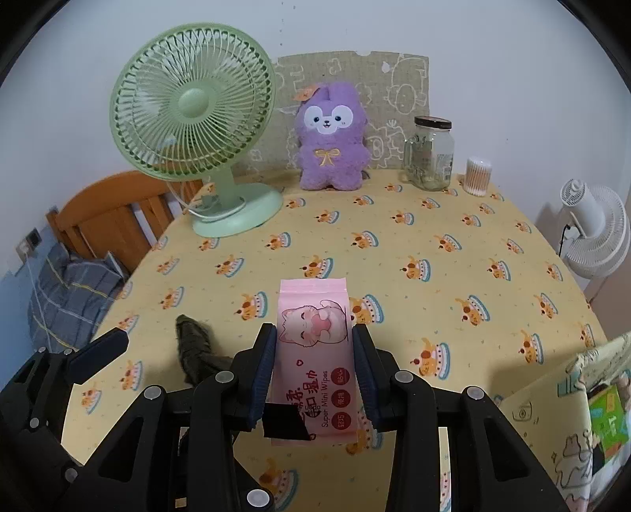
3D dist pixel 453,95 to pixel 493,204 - 25.8 cm.
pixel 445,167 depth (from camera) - 37.9 cm.
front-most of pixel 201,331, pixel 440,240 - Pixel 201,331.
